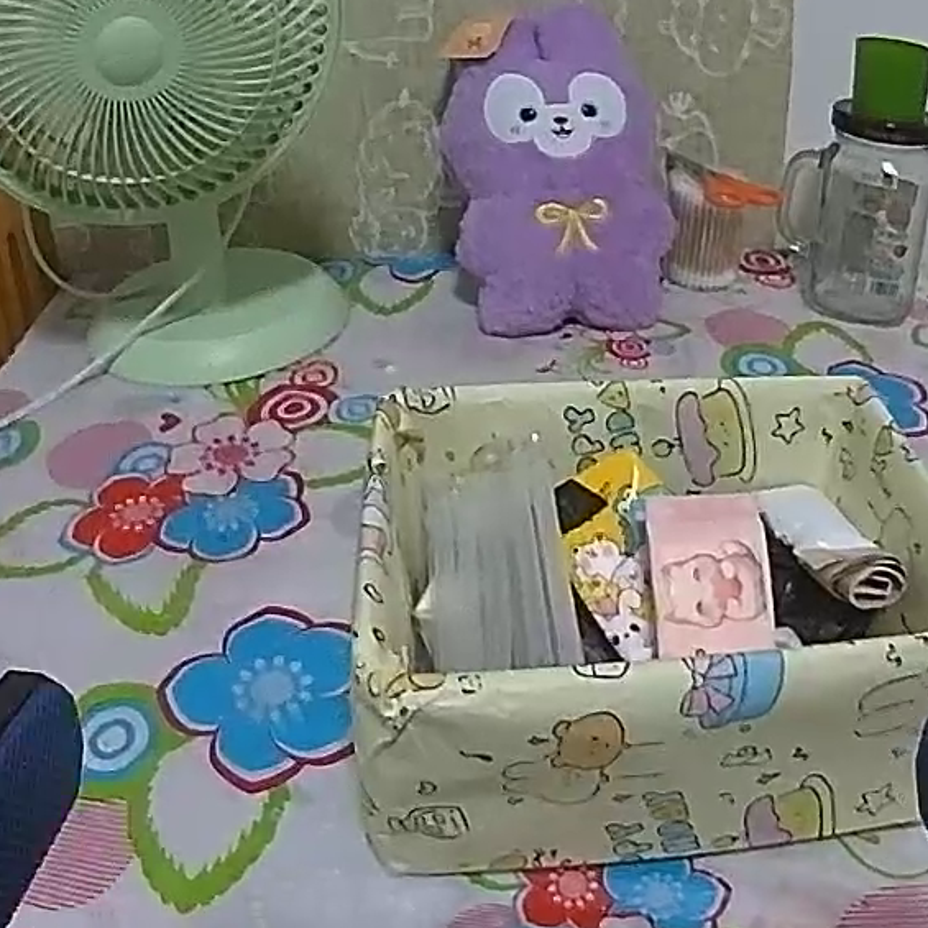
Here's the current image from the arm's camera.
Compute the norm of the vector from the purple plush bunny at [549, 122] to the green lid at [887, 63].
21.8 centimetres
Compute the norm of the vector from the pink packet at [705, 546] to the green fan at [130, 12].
35.0 centimetres
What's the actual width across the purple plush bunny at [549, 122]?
12.7 centimetres
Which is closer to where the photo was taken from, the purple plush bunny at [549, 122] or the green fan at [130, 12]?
the green fan
